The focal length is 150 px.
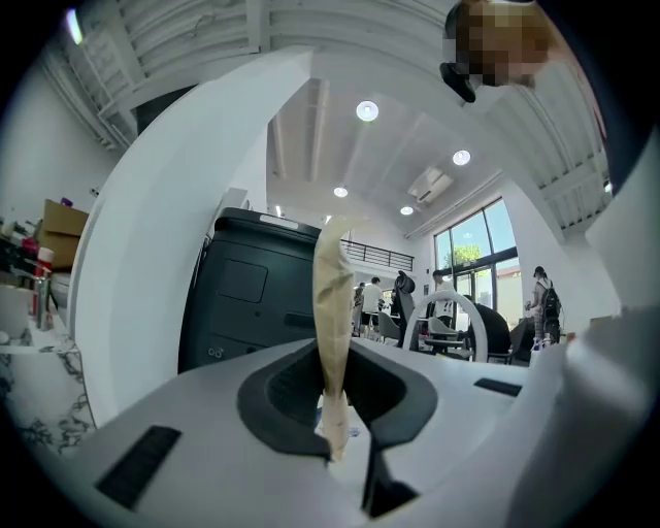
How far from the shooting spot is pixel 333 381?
8.7 cm

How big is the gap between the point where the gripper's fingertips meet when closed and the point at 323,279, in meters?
0.053

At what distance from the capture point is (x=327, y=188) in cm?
603.7

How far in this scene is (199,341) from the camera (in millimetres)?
384

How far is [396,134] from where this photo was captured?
3.572m

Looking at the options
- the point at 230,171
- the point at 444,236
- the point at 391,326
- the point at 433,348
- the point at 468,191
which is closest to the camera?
the point at 230,171

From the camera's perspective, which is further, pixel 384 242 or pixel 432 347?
pixel 384 242

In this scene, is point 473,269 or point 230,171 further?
point 473,269

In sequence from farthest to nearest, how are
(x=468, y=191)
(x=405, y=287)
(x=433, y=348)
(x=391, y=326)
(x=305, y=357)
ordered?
(x=468, y=191) → (x=391, y=326) → (x=405, y=287) → (x=433, y=348) → (x=305, y=357)

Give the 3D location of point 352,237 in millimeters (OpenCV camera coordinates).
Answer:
(896, -1086, 6364)

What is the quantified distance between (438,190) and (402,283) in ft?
17.852

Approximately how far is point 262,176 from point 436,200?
19.314 feet

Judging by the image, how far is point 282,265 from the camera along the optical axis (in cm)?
51.5

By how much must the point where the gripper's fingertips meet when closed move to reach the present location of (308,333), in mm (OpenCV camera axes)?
(-81, 182, 385)

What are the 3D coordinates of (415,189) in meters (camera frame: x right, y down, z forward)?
(3.002, -2.657, 4.835)

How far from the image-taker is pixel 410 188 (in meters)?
4.910

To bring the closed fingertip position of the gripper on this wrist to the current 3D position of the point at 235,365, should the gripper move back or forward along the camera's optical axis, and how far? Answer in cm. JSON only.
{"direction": "back", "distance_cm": 5.0}

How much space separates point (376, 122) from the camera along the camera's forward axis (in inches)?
134.11

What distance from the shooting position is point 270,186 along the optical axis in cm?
579.0

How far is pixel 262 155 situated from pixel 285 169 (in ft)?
12.875

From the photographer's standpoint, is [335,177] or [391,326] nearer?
[391,326]

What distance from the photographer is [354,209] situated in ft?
20.426

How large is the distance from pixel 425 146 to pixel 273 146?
196.82 inches

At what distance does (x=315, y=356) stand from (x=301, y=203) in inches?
254.67

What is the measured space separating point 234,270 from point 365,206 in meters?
6.645

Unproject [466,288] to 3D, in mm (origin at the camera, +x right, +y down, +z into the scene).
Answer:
(4543, 818, 4204)

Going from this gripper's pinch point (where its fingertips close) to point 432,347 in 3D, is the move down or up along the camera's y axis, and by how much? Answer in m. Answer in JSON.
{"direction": "down", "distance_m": 0.479}
